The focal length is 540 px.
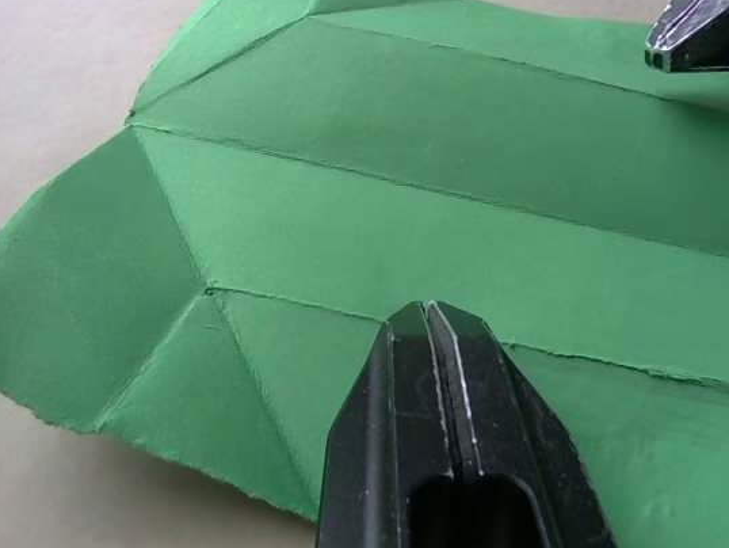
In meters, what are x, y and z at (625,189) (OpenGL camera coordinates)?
(0.060, 0.019, -0.120)

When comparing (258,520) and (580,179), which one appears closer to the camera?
(258,520)

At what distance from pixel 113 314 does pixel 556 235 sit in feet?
0.295

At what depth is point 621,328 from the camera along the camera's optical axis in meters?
0.104

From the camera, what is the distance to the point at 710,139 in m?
0.127

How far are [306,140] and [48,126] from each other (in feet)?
0.197

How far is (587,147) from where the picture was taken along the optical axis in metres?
0.125

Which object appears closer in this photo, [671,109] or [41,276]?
[41,276]

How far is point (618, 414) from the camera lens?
0.095 m

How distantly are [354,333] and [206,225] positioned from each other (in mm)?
39

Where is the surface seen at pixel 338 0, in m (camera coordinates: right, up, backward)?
(-0.007, 0.073, -0.144)

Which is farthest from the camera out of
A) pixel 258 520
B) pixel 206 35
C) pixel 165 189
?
pixel 206 35

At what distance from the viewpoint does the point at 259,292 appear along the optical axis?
0.341 ft

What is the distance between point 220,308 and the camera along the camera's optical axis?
0.101 metres

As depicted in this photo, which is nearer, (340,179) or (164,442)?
(164,442)

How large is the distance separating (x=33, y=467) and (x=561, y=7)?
171mm

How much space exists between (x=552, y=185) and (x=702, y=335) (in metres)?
0.045

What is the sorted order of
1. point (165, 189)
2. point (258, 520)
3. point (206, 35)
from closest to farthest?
point (258, 520) → point (165, 189) → point (206, 35)

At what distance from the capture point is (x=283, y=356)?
97 millimetres

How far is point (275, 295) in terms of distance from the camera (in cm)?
10.4

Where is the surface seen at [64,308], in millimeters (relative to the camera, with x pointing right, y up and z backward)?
(-51, -6, -93)

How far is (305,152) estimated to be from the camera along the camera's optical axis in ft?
0.406

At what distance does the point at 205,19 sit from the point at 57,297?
0.286 ft
